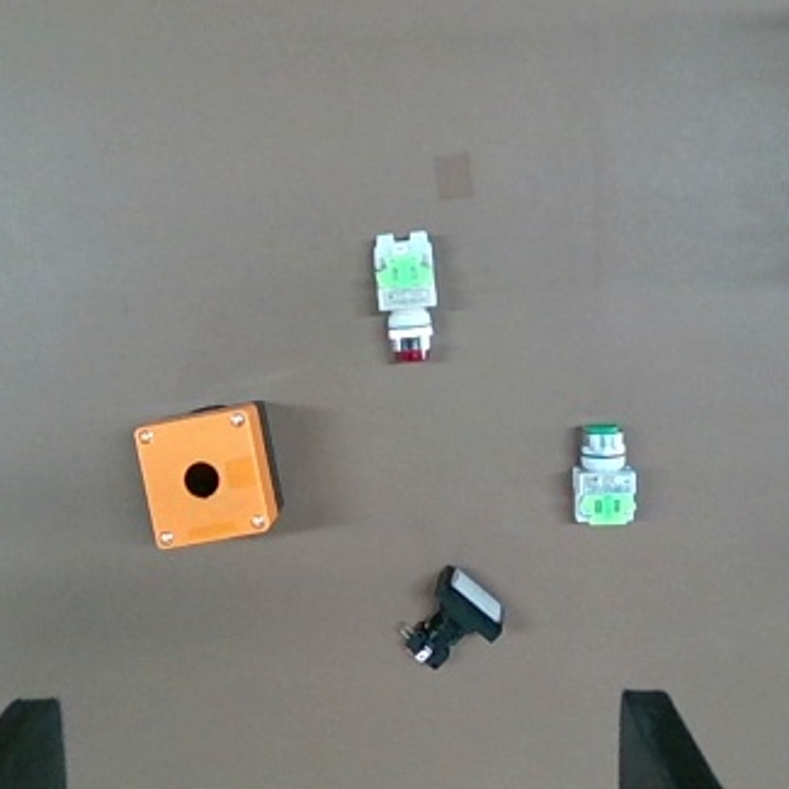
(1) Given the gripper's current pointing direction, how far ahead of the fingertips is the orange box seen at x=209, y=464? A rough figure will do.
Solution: About 16in.
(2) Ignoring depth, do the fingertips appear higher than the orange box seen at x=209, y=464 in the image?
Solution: No.
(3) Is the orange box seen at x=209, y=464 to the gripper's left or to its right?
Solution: Left.
